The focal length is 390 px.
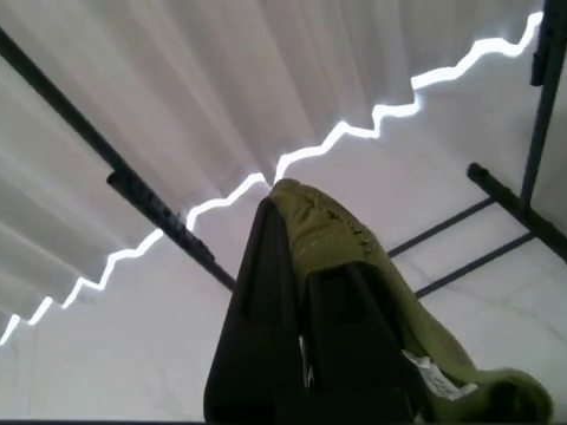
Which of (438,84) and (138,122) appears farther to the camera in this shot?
(438,84)

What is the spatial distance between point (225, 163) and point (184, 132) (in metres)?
0.199

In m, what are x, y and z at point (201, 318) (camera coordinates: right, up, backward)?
(-0.268, -0.344, -1.226)

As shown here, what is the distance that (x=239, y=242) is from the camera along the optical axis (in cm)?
134.5

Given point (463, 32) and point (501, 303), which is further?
point (463, 32)

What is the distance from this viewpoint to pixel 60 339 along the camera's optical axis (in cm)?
137.8

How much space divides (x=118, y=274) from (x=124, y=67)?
803mm

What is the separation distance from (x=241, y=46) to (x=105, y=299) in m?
1.040

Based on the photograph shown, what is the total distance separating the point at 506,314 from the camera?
0.940 meters

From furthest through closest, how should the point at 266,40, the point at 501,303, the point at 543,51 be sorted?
the point at 266,40 → the point at 501,303 → the point at 543,51

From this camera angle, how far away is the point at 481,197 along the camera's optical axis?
3.735 feet

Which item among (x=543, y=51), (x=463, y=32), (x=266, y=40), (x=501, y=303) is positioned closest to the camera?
(x=543, y=51)

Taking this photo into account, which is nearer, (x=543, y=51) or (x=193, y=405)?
(x=543, y=51)

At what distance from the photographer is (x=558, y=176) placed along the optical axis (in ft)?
3.606

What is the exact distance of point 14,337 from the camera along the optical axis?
4.798 feet

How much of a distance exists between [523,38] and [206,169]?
1244mm

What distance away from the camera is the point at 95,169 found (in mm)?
1207

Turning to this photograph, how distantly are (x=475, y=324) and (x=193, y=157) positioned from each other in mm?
981

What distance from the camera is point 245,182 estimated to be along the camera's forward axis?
1473 millimetres

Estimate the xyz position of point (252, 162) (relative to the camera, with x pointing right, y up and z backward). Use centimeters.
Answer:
(-11.6, 18.4, -139.0)

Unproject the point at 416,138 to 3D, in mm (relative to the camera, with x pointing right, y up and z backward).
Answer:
(456, 256, -1353)

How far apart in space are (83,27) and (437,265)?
112.9 cm

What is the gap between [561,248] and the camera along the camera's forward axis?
0.966m
